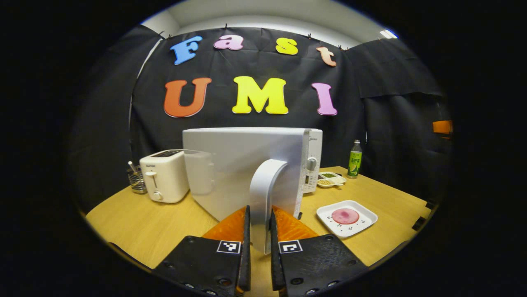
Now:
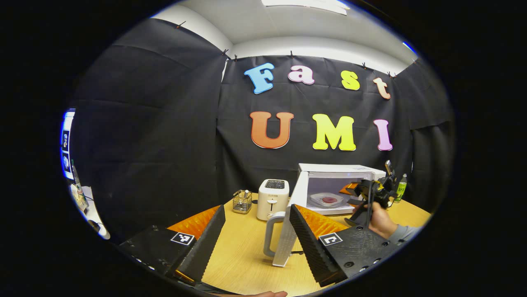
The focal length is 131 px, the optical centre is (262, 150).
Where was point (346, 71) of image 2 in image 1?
[284, 38]
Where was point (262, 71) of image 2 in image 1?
[188, 43]
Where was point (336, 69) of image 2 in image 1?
[273, 37]
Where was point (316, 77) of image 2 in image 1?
[246, 43]
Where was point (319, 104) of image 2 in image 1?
[244, 67]
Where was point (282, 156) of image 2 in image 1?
[196, 125]
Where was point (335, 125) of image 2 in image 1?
[261, 87]
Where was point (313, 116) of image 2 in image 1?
[235, 79]
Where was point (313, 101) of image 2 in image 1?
[236, 64]
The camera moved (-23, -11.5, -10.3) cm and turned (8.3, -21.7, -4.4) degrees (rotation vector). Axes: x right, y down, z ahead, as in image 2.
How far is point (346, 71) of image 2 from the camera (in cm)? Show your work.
Match in image 1: (284, 38)
Lens distortion: too large to triangulate
Estimated depth ~ 79.0 cm
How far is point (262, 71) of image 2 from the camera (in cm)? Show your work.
Match in image 1: (188, 43)
Lens distortion: too large to triangulate
Estimated depth ~ 92.9 cm
